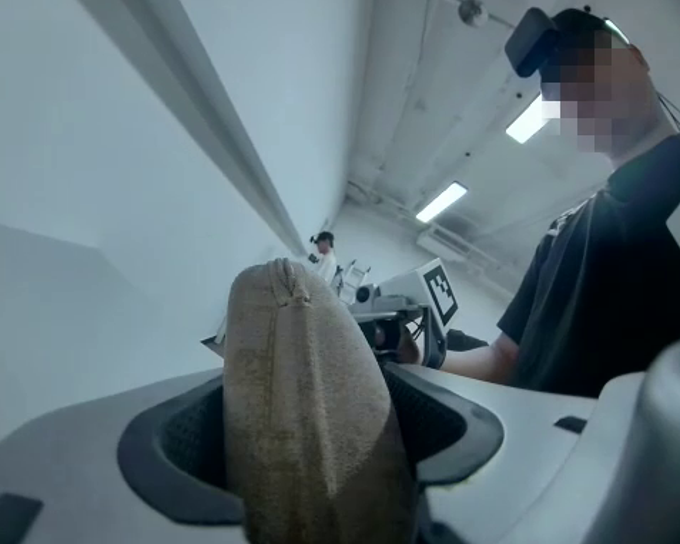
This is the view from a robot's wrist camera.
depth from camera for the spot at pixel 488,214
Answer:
348 centimeters, roughly.
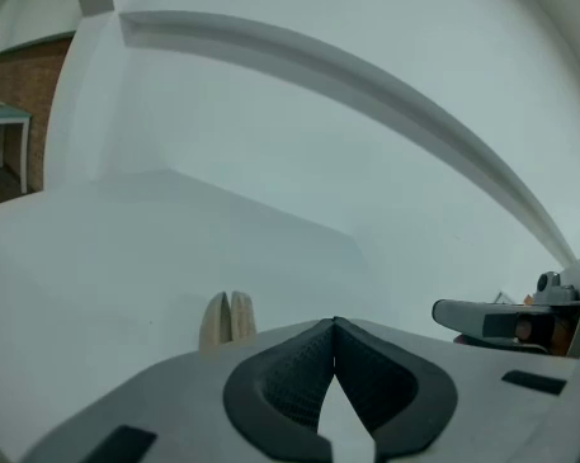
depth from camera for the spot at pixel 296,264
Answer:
55 centimeters, roughly.
